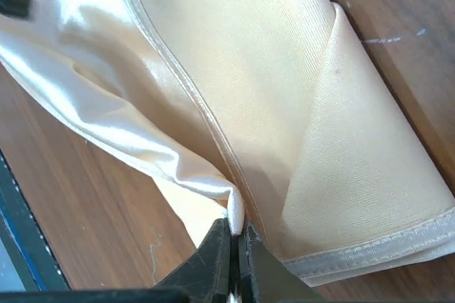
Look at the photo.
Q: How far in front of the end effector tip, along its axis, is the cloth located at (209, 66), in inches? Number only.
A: 2.2
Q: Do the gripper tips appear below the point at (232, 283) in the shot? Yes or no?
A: No.
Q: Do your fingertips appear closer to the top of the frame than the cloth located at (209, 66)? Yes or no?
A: No.
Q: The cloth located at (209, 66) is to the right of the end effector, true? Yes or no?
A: No.
